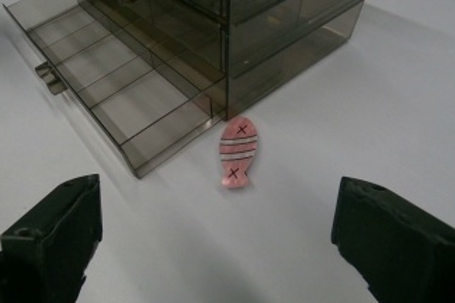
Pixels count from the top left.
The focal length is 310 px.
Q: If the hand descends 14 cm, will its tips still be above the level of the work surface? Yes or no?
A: No
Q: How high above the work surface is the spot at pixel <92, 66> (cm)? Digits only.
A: 0.0
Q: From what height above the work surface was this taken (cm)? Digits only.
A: 15.9
